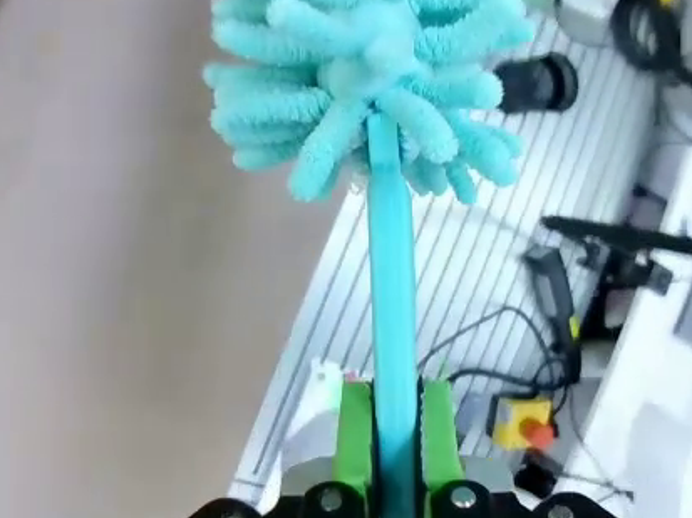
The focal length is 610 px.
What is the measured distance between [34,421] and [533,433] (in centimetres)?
67.3

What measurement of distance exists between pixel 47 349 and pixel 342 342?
0.392 meters

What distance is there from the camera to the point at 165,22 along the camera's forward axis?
52.8cm

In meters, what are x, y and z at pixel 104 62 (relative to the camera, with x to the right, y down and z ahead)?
(-0.225, -0.181, 0.515)

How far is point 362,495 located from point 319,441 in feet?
2.242

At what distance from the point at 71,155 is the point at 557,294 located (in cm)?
68.9

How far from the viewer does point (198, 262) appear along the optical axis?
0.582 metres

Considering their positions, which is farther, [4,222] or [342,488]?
[4,222]

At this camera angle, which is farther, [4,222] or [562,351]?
[562,351]

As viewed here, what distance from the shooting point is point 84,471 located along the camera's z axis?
22.60 inches

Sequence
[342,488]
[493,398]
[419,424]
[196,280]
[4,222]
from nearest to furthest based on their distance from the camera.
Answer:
[342,488]
[419,424]
[4,222]
[196,280]
[493,398]

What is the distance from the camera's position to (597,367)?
91.3 centimetres

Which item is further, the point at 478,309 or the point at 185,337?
the point at 478,309

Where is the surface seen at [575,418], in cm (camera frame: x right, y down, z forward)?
(36.0, 25.2, 89.0)

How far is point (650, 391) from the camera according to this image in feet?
2.922

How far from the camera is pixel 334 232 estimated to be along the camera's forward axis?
2.566ft

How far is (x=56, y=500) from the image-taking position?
56.7 cm

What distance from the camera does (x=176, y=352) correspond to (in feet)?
1.934

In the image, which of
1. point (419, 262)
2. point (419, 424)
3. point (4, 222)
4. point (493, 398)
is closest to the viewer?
point (419, 424)

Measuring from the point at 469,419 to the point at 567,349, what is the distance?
192 millimetres

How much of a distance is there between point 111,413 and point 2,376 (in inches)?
4.66

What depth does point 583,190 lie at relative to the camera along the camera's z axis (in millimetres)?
907

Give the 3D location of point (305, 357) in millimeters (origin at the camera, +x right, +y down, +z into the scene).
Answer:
(-53, 130, 793)
